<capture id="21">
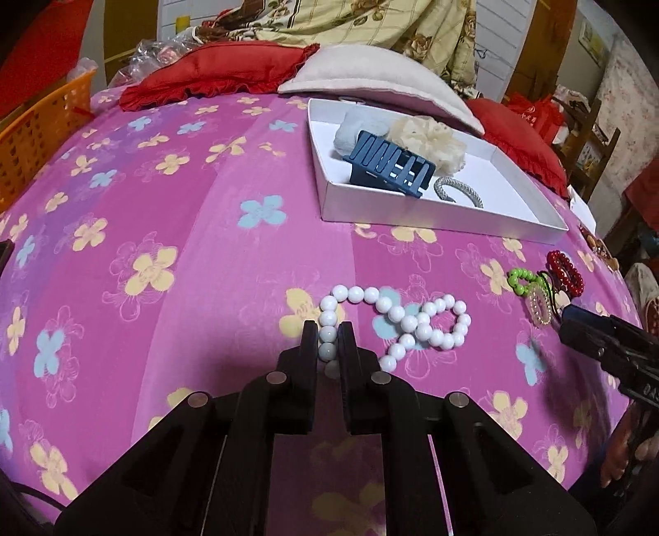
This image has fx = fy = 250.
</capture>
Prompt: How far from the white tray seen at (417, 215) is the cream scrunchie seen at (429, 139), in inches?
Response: 5.7in

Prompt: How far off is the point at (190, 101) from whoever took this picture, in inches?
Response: 12.6in

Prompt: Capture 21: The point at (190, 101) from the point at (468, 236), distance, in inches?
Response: 18.1in

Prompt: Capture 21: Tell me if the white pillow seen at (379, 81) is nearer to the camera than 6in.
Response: No

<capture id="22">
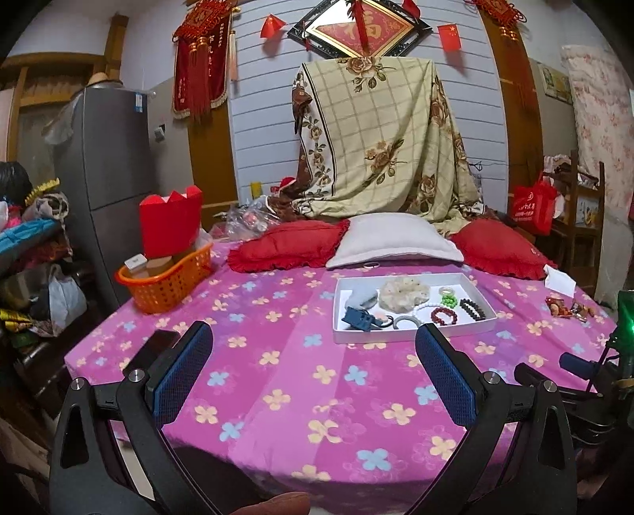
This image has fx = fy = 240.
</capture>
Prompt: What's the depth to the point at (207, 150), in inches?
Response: 54.4in

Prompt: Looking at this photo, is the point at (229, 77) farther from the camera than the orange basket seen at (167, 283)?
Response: Yes

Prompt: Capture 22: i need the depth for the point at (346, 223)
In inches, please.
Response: 33.8in

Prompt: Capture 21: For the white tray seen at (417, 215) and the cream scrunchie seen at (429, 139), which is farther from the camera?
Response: The cream scrunchie

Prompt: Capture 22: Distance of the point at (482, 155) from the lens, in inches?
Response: 44.2in

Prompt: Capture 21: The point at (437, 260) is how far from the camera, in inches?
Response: 7.0in

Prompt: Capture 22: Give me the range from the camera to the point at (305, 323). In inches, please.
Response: 19.8in

